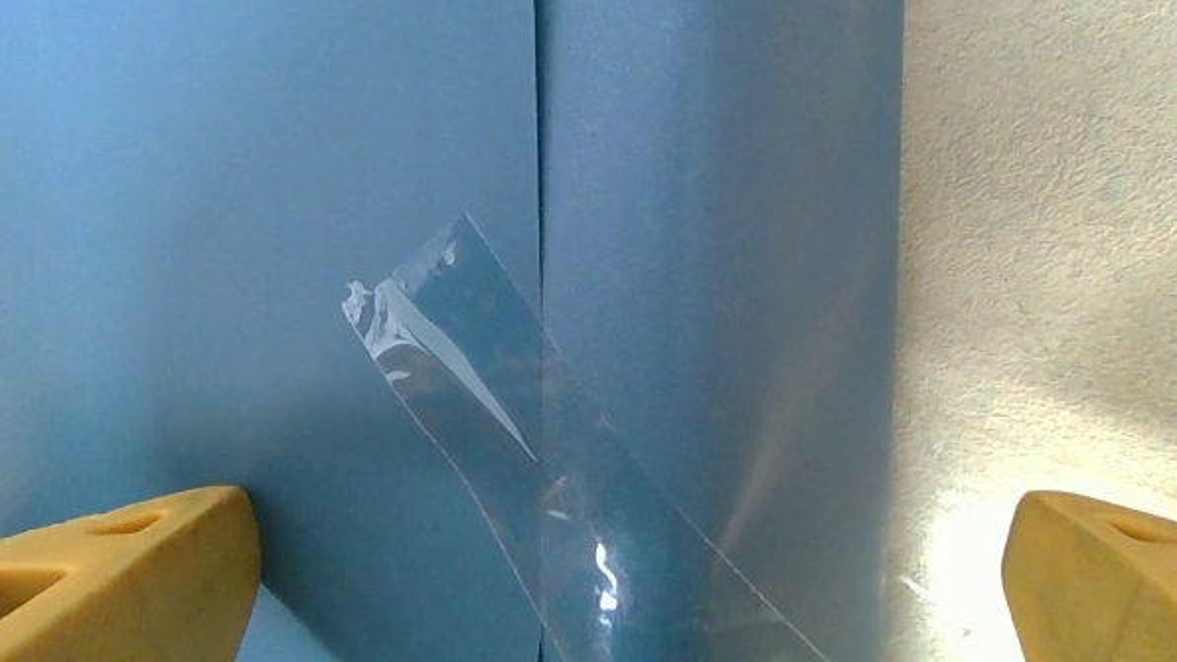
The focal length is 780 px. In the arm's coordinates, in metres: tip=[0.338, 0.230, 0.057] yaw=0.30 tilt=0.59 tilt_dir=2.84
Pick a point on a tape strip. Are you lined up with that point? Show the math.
Tape strip: at (668, 637)
Where the gripper would land: (632, 527)
Offset right in the image ≈ 0.011 m
Offset up in the image ≈ -0.004 m
Image right, in the arm's axes = (cos(yaw), sin(yaw)) = (cos(0.30), sin(0.30)) = (0.955, 0.296)
Image up, in the arm's axes = (-sin(yaw), cos(yaw)) = (-0.296, 0.955)
Move = offset right × image right + offset up × image up = 0.011 × (0.955, 0.296) + (-0.004) × (-0.296, 0.955) = (0.012, -0.001) m
New position = tip + move = (0.338, 0.230) + (0.012, -0.001) = (0.350, 0.229) m
Distance to move = √(0.012² + (-0.001)²) = 0.012 m
Lined up (within 0.02 m)? 0.012 < 0.02, so yes
